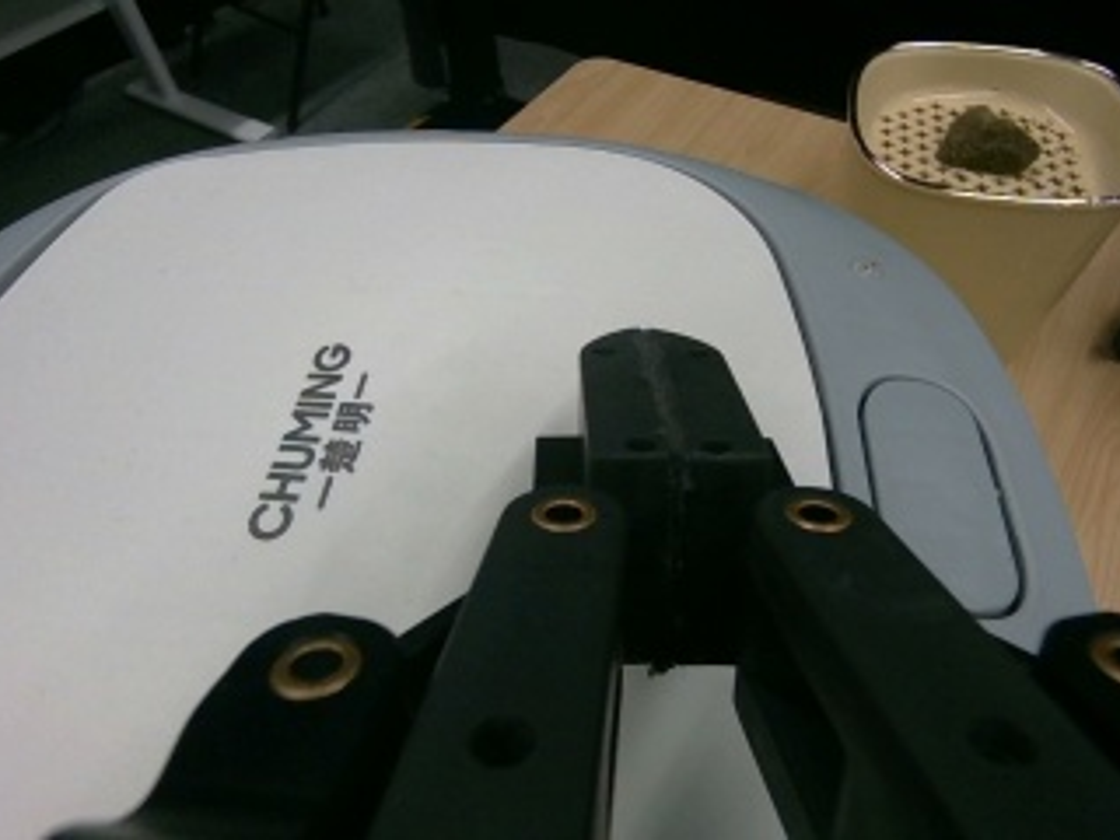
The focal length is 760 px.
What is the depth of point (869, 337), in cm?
13.2
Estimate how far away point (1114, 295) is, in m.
0.48
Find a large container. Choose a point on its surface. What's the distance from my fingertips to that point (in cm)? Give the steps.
Where the fingertips would meet: at (659, 433), depth ≈ 11.2 cm
Large container: at (1006, 232), depth ≈ 35.8 cm
Forward = object depth - fingertip depth = 35.8 - 11.2 = 24.6 cm
Right of the fingertips ≈ 18.7 cm
Down from the fingertips ≈ -9.1 cm
Straight-line distance = √(forward² + right² + down²) = √(24.6² + 18.7² + (-9.1)²) = 32.2 cm
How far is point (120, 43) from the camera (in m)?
2.02
